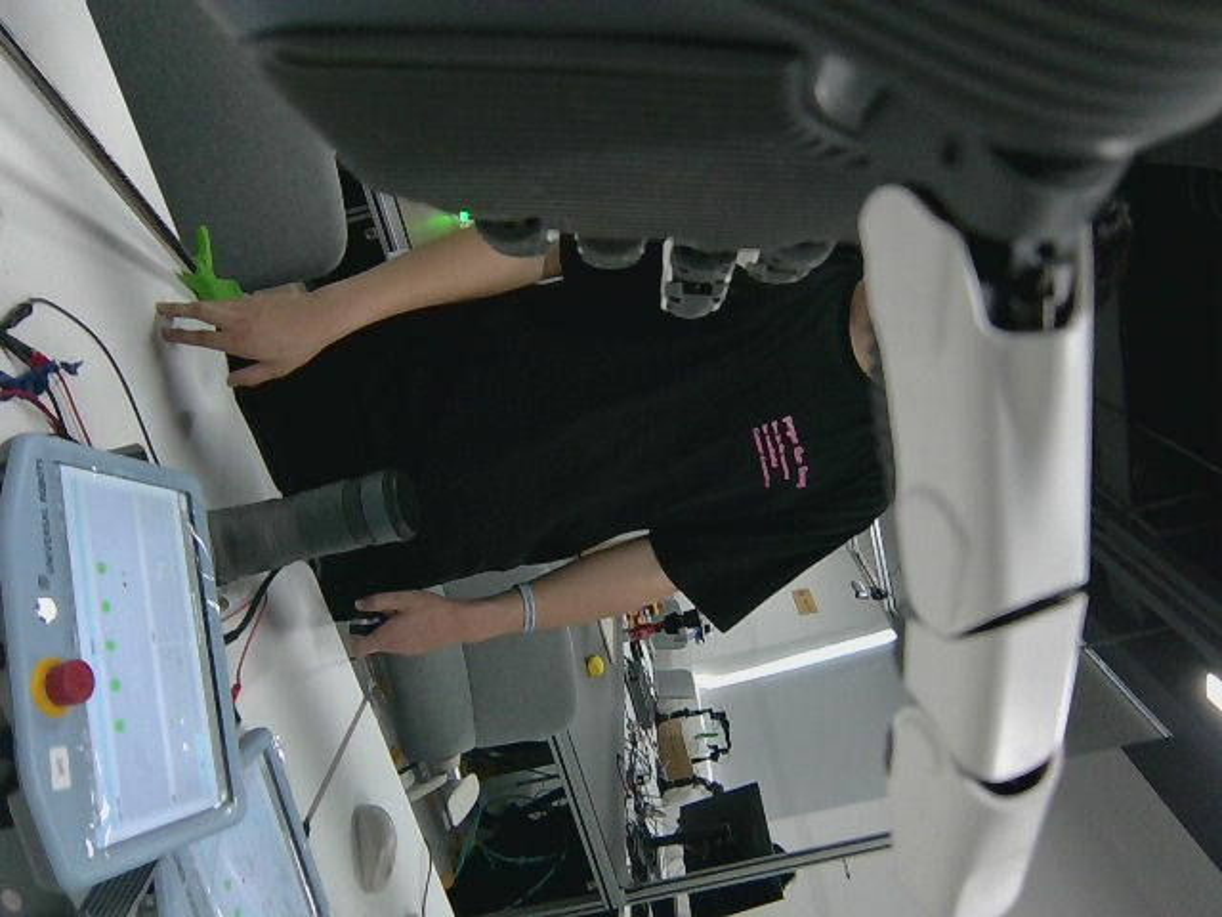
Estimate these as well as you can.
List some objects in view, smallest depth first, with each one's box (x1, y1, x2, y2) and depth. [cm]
- dark grey cylinder: [208, 470, 418, 585]; 89.7 cm
- grey computer mouse: [351, 804, 397, 892]; 114.2 cm
- grey office chair: [88, 0, 348, 290]; 127.9 cm

